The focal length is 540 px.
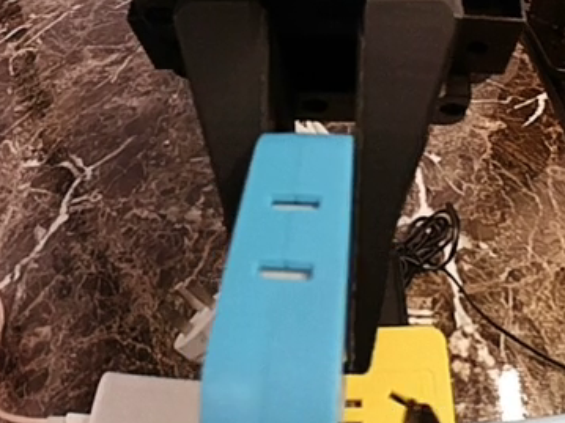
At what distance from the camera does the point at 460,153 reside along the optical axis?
34.3 centimetres

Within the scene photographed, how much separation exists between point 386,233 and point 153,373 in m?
0.174

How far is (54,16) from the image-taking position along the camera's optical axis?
55.5 centimetres

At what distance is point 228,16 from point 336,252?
0.190 ft

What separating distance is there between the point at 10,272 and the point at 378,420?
0.784ft

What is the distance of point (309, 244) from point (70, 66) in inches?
17.88

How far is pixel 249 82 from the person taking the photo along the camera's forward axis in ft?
0.339

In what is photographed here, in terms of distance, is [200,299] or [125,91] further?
[125,91]

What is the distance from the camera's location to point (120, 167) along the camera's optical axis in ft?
1.144

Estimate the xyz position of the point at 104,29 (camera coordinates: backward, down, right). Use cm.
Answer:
(-51.8, -18.7, -18.6)

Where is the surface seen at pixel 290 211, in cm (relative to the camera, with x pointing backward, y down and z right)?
(-7.8, 0.0, 0.1)

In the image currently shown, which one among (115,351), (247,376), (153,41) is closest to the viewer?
(247,376)

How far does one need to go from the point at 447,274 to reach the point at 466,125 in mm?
140

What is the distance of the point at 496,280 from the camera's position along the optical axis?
267mm

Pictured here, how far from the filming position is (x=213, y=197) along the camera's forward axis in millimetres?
324

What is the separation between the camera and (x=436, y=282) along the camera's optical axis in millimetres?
270

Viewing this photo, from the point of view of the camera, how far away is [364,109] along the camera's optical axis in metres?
0.099

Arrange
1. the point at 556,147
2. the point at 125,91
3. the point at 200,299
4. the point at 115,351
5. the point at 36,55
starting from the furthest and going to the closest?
the point at 36,55
the point at 125,91
the point at 556,147
the point at 200,299
the point at 115,351

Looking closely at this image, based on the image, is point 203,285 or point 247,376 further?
point 203,285

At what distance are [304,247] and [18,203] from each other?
30.9 centimetres

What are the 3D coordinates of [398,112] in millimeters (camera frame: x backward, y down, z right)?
(-99, -18, 22)

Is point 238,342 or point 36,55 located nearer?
point 238,342

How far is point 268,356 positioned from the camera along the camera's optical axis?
6.3cm
